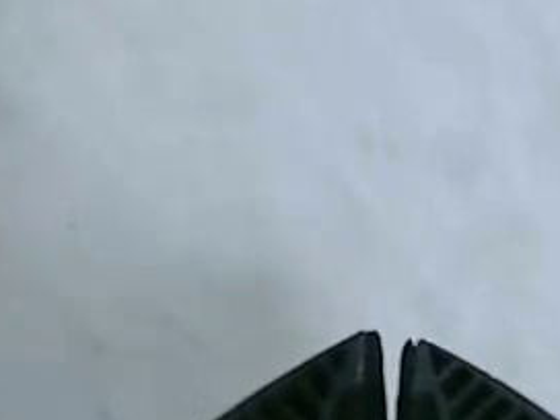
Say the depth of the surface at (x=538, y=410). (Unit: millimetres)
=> 111 mm.
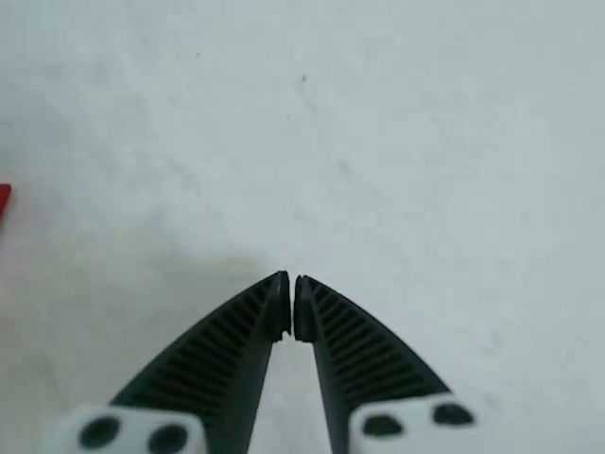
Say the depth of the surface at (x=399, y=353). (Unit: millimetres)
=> 95 mm.
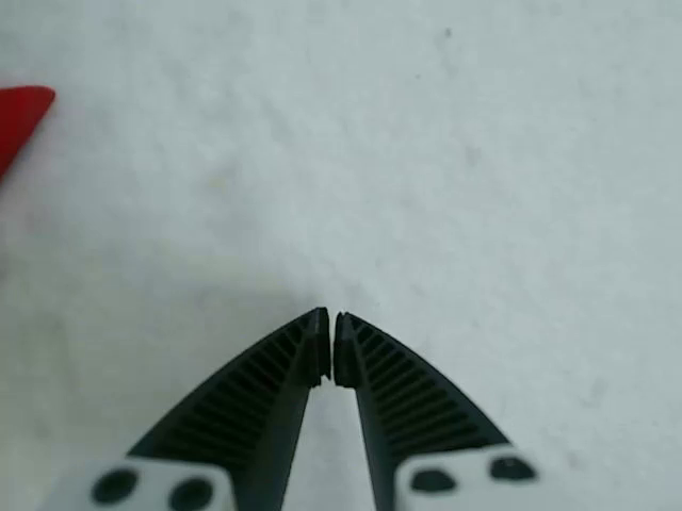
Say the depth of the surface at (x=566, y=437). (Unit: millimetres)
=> 149 mm.
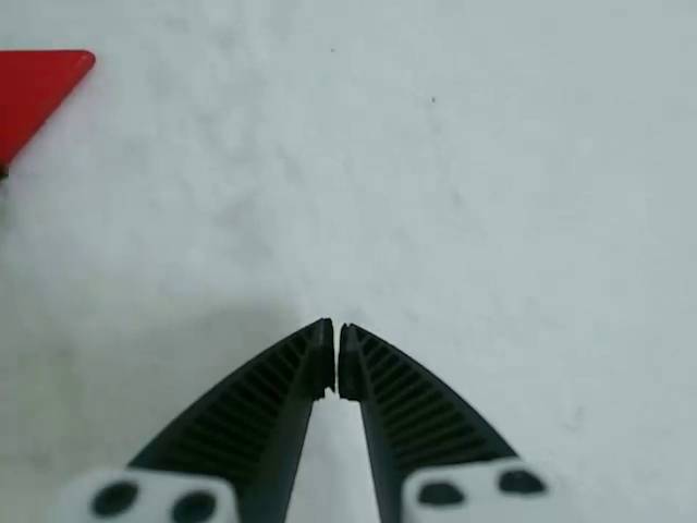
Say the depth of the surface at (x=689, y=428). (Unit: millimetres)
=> 167 mm.
